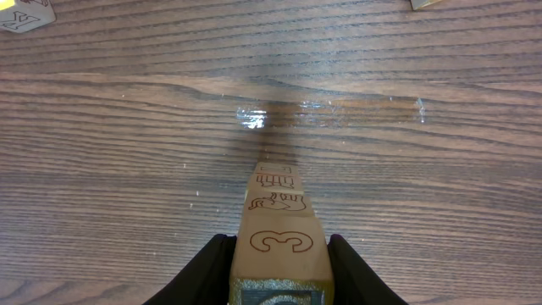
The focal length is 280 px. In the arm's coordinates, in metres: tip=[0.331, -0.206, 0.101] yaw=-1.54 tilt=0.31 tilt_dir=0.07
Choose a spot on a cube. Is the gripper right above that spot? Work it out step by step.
Cube: pixel (281, 272)
Spot straight below the gripper: (268, 250)
Offset right in the image ≈ 0.004 m
Offset up in the image ≈ 0.005 m (measured parallel to the ground, though from here the point appears below the landing spot)
Image right, in the arm's axes = (cos(yaw), sin(yaw)) = (cos(-1.54), sin(-1.54)) = (0.031, -1.000)
Image up, in the arm's axes = (-sin(yaw), cos(yaw)) = (1.000, 0.031)
Move = offset right × image right + offset up × image up = 0.004 × (0.031, -1.000) + 0.005 × (1.000, 0.031) = (0.005, -0.004) m
Goal = tip + move = (0.331, -0.206) + (0.005, -0.004) = (0.336, -0.210) m
Length of the move = √(0.005² + (-0.004)²) = 0.006 m
Lined up (within 0.02 m)? 0.006 < 0.02, so yes
